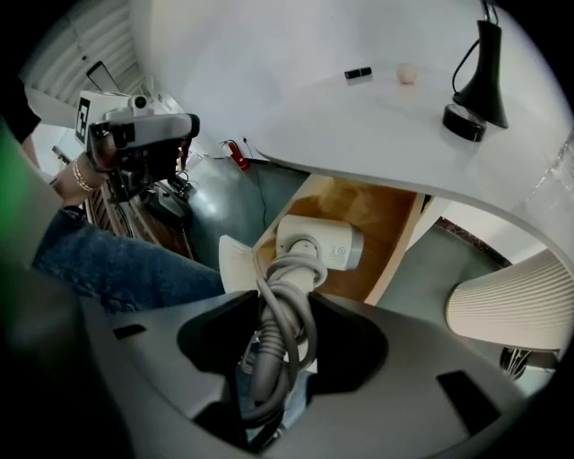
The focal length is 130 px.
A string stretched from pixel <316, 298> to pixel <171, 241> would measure 1729mm.
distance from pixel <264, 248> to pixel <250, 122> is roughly 1329mm
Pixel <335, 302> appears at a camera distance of 73mm.
